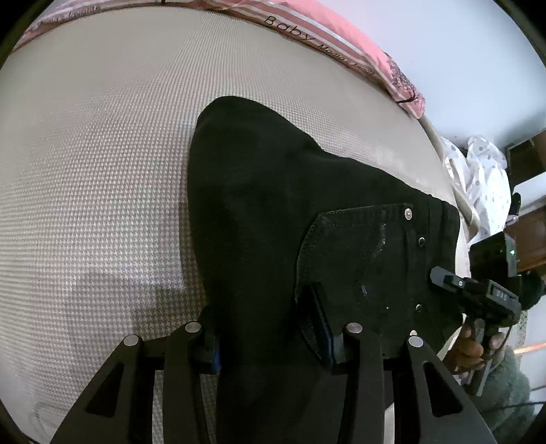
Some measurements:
| distance camera to the surface at (242, 312) (inches) | 3.9 |
| the surface at (284, 73)–the surface at (218, 258) distance (inches) | 9.7 |
| Euclidean the surface at (118, 275)–the surface at (242, 312) (inches) | 3.0 |
| depth at the surface at (252, 260) (inches) | 4.4 |
